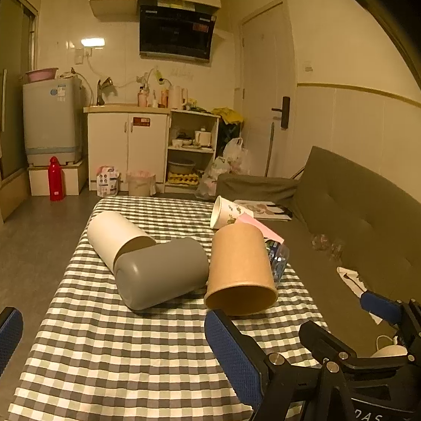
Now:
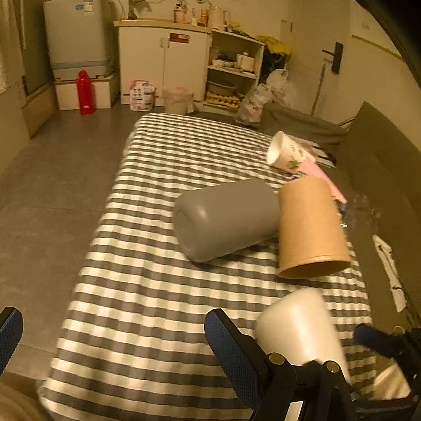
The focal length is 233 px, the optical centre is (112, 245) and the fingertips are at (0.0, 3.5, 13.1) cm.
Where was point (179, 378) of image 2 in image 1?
[125, 402]
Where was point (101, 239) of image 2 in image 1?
[58, 298]
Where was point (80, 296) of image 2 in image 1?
[40, 340]
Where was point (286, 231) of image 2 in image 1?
[213, 273]
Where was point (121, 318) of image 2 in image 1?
[73, 356]
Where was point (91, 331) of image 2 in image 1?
[47, 366]
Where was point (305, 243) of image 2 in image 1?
[224, 274]
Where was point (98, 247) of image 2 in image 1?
[55, 304]
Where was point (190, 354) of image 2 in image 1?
[134, 382]
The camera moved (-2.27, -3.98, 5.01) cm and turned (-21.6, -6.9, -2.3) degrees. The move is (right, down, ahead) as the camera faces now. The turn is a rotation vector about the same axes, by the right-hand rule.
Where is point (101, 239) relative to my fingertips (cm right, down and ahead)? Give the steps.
In image 1: (58, 298)
Lens distortion: too large to triangulate
Depth by eye ≈ 25.0 cm
Right of the camera = (x - centre x) × depth / focal length = (101 - 112) × 25.0 / 233 = -1.2 cm
Down from the camera = (y - centre y) × depth / focal length = (239 - 245) × 25.0 / 233 = -0.6 cm
From the fingertips = (right, down, depth) - fingertips = (-1.2, -0.6, 25.0) - (0.0, 3.5, 13.1) = (-1.2, -4.1, 11.9) cm
Between the fingers? no
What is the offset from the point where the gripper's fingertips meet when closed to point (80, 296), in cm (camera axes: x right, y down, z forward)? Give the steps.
In image 1: (40, 340)
Lens distortion: too large to triangulate
Depth by eye ≈ 21.1 cm
Right of the camera ≈ -2.9 cm
Down from the camera ≈ 4.8 cm
From the fingertips = (right, down, depth) - fingertips = (-2.9, 4.8, 21.1) - (0.0, 3.5, 13.1) = (-2.9, 1.3, 8.0) cm
Between the fingers? no
